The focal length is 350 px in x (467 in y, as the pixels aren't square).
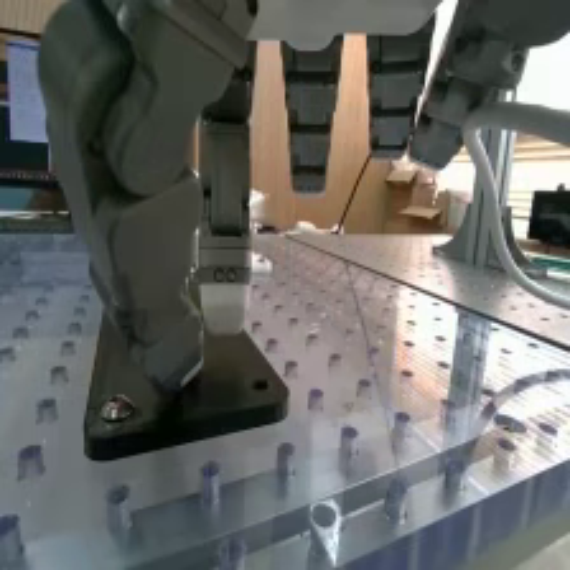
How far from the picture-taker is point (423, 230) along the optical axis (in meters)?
3.052

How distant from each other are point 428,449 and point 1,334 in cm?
20.6

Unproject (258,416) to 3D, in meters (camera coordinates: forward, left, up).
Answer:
(0.122, 0.011, -0.035)

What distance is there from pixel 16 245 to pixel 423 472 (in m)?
0.442

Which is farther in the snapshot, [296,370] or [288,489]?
[296,370]

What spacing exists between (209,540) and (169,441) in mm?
34

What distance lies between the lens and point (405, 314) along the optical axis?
9.66 inches

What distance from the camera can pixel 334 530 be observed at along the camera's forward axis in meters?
0.088

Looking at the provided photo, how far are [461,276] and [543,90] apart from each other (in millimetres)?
2723

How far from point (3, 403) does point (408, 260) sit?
0.409 meters

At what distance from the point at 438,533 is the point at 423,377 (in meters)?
0.077

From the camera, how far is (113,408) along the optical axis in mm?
112

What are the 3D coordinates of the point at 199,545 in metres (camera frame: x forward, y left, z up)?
(0.083, 0.021, -0.047)

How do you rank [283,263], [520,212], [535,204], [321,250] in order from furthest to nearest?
[520,212] > [535,204] > [321,250] > [283,263]

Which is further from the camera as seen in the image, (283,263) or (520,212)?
(520,212)

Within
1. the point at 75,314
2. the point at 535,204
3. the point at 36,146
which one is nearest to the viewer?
the point at 75,314

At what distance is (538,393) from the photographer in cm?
15.7

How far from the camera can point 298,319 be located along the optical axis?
225 mm

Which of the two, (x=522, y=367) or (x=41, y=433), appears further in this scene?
(x=522, y=367)

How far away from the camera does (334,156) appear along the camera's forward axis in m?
3.089

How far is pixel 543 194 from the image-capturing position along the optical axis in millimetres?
2082

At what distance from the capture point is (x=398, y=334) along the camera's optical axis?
21.2 cm

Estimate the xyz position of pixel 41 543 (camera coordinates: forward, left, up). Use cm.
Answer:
(8.1, 5.7, -4.6)
